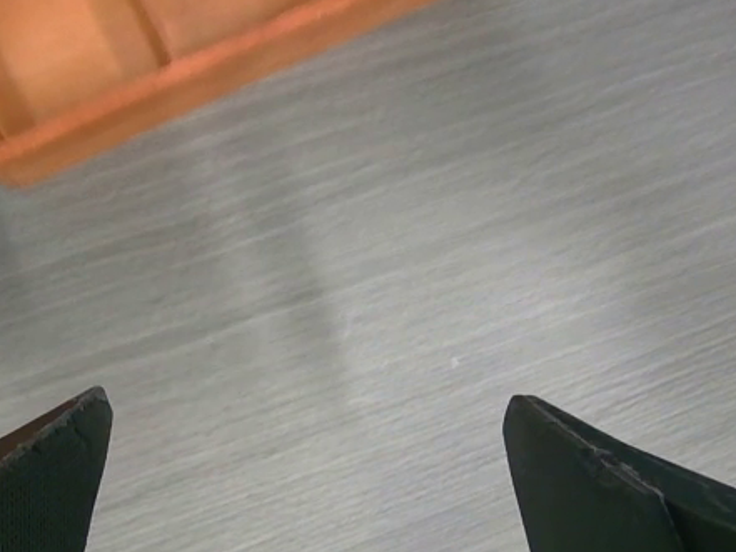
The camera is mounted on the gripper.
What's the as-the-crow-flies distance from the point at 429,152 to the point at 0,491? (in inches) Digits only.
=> 10.4
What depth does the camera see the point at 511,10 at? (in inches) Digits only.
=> 13.1
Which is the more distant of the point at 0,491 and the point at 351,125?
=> point at 351,125
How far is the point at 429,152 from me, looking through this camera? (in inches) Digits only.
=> 12.7
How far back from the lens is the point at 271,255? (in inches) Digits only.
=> 12.2
